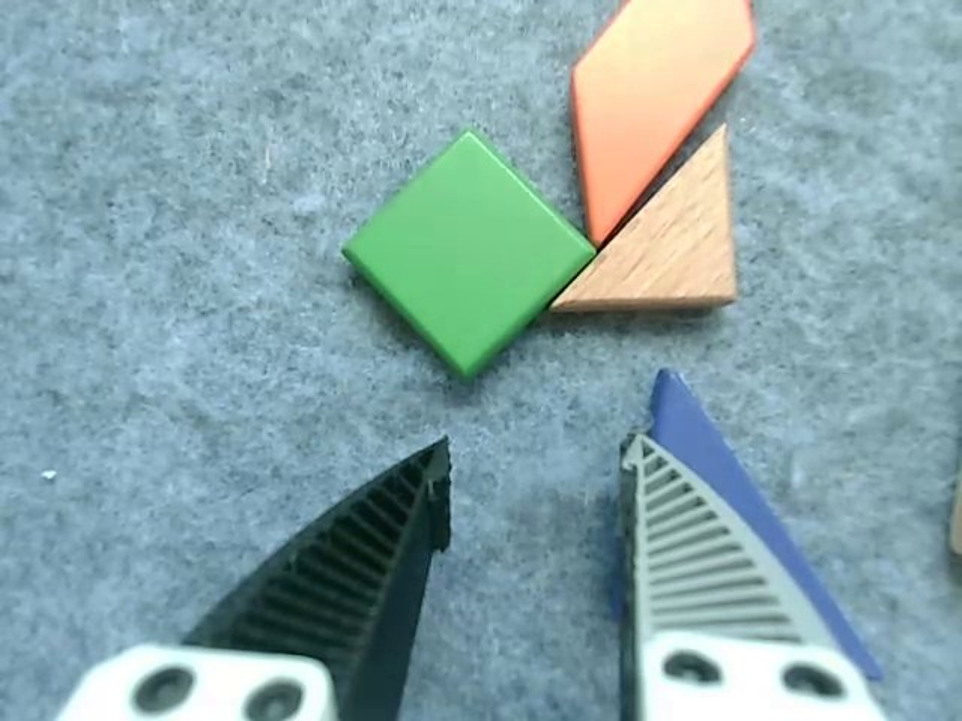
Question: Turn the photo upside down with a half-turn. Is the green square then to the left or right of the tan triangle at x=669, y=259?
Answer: right

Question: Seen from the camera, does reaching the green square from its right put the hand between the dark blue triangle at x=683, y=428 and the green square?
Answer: yes

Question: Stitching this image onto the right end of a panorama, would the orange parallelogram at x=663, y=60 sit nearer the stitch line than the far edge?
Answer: no

